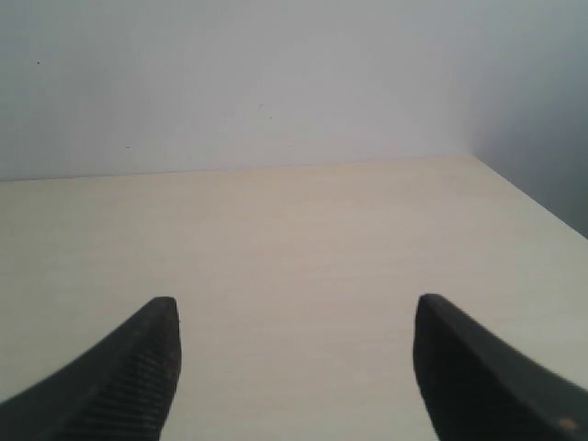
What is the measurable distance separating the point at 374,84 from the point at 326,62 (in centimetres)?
7.8

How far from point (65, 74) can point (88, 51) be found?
0.149 feet

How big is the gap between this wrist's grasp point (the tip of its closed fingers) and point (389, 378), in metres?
0.258

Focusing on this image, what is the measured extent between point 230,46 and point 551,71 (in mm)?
470

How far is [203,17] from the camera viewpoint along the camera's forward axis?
578 mm

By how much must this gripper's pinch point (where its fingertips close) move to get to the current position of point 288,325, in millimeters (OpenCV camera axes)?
(-5, 73, 275)

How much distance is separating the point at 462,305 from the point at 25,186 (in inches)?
23.39

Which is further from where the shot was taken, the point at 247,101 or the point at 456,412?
the point at 247,101

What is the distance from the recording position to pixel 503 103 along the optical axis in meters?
0.693

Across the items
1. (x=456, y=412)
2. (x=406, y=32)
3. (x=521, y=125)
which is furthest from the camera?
(x=521, y=125)

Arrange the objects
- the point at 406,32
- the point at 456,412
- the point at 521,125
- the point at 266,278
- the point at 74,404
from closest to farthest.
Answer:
the point at 74,404, the point at 456,412, the point at 266,278, the point at 406,32, the point at 521,125

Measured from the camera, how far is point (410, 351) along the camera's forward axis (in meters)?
0.371

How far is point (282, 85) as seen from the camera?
2.088 feet

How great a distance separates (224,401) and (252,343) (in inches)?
2.29

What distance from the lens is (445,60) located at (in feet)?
2.119

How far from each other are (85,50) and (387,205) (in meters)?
0.435

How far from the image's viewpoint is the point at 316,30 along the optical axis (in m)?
0.603

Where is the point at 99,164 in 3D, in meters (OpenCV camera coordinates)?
(-0.283, -0.056, 0.669)

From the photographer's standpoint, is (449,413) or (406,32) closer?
(449,413)

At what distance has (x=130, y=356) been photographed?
89 millimetres

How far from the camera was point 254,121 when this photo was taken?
661 mm

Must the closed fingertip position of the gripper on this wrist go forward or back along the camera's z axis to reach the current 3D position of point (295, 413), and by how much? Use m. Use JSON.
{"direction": "forward", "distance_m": 0.199}

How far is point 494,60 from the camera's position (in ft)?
2.147

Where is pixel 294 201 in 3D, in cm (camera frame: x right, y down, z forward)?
(0.3, -0.2, 60.3)

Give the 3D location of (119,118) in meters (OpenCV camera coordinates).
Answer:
(-0.241, -0.118, 0.635)

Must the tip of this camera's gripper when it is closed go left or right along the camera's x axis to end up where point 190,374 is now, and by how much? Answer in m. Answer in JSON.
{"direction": "left", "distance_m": 0.079}
